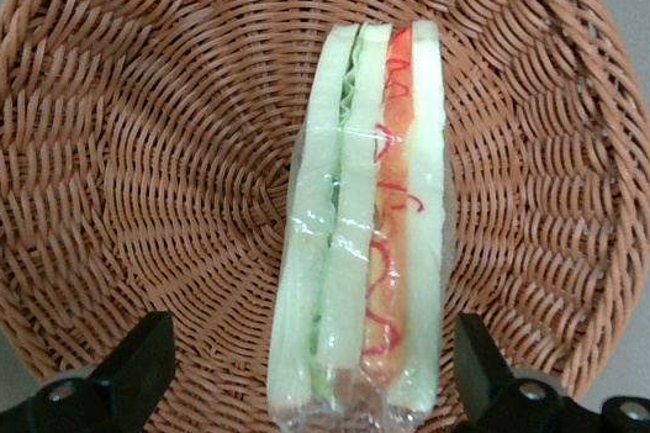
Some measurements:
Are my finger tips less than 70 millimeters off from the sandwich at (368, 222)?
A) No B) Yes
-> B) Yes
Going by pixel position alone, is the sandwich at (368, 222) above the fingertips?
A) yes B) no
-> A) yes
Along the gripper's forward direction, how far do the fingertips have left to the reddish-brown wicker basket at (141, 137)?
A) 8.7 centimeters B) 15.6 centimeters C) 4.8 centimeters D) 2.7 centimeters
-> A) 8.7 centimeters
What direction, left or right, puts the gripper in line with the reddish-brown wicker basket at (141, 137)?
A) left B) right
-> A) left
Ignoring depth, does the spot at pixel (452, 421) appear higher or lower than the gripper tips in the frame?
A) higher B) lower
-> B) lower
